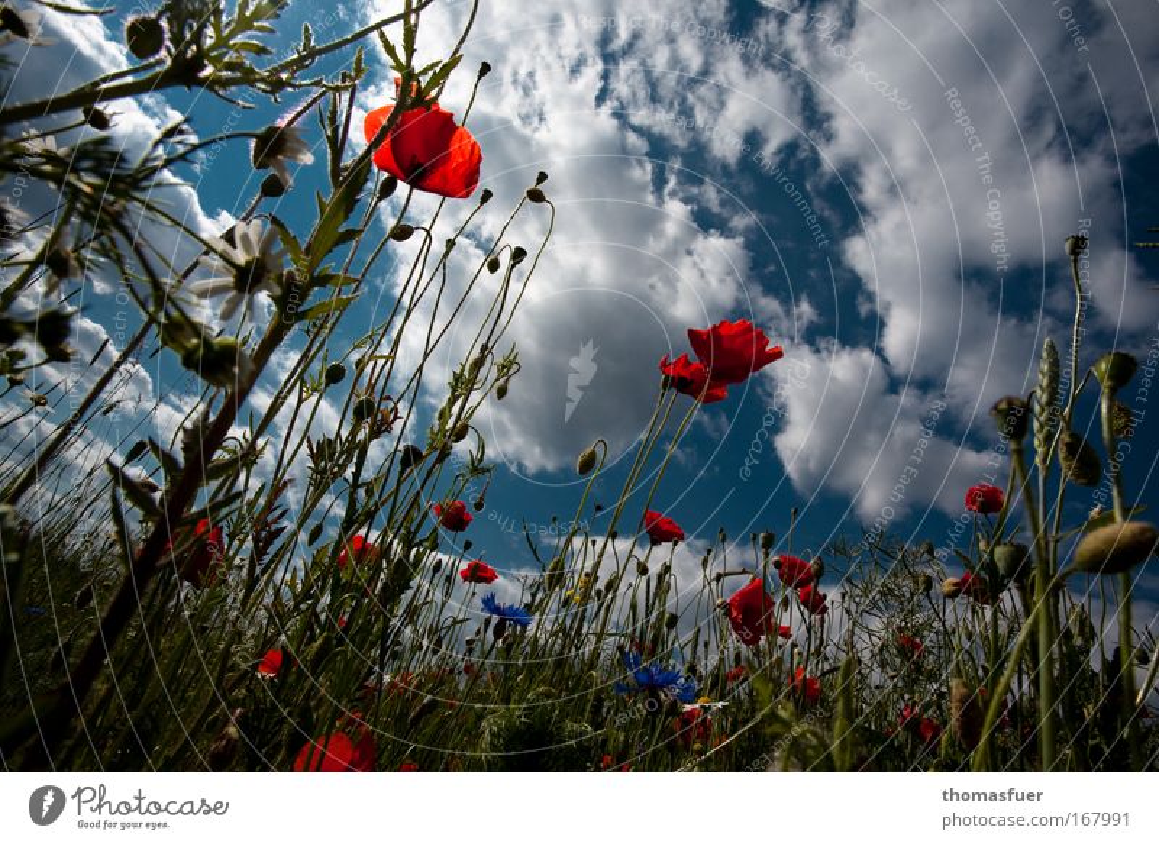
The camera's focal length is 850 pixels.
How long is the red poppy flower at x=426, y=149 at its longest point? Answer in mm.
Best guess, 55mm.
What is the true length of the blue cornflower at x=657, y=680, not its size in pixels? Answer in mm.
Around 45mm long.
